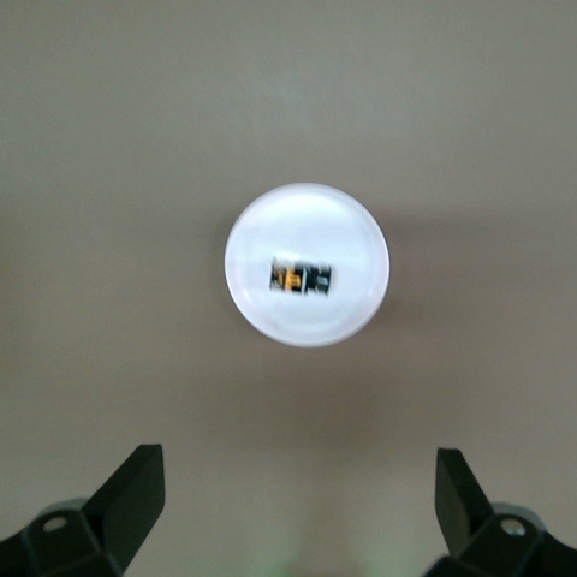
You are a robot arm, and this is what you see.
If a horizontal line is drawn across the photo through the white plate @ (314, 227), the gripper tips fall below it.
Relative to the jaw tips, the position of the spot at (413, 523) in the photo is lower.
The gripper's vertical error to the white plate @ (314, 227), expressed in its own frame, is 3 inches up.
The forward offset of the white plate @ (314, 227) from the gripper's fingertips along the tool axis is 15 inches.
